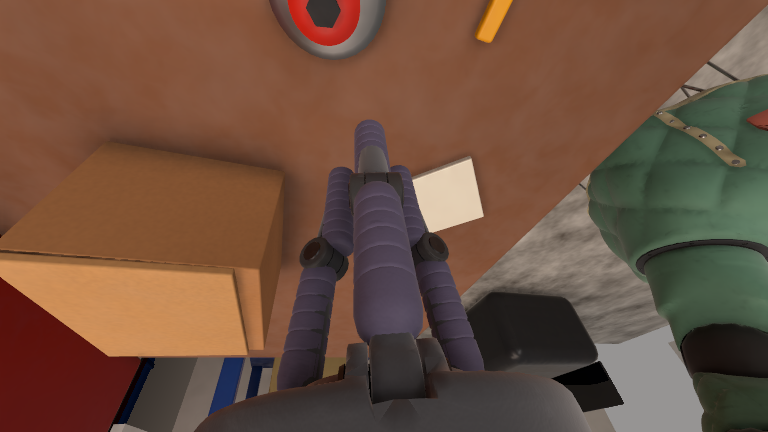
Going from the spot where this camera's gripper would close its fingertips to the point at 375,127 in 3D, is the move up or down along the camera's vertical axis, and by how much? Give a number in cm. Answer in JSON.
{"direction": "up", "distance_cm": 1.9}

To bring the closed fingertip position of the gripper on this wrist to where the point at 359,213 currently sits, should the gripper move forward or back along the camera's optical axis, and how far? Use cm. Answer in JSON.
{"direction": "back", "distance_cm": 6.0}

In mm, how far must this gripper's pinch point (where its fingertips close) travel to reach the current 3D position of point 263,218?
190

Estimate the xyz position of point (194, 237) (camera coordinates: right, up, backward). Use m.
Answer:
(-0.169, -0.019, -0.243)

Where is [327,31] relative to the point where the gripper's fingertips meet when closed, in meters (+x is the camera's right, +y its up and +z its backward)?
(-0.033, 0.108, -0.058)

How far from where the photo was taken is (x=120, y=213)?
0.781ft

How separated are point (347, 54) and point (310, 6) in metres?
0.066

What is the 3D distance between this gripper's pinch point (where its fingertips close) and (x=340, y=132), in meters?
0.192

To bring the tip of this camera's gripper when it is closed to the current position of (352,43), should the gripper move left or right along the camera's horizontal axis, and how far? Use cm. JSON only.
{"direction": "left", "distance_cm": 2.0}

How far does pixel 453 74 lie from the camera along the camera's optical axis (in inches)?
10.45

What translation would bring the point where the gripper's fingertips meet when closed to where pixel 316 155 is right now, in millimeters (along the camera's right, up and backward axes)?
(-73, 53, -192)

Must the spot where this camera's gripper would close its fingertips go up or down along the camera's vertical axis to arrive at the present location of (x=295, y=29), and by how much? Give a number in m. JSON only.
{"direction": "up", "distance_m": 0.131}

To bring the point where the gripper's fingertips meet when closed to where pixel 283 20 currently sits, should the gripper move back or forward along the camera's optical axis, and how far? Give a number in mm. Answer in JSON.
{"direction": "forward", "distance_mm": 84}

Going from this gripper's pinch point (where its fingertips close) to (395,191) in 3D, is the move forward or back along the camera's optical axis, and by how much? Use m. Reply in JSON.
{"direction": "back", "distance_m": 0.052}

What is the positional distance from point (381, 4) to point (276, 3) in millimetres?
80

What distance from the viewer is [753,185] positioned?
1.343ft

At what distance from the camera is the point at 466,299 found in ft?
9.003

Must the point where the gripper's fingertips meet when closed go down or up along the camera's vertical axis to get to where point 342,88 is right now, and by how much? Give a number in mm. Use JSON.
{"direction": "up", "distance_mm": 106}

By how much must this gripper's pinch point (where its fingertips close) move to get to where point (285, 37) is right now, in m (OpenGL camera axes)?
(-0.078, 0.133, -0.102)

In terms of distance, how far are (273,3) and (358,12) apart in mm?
73
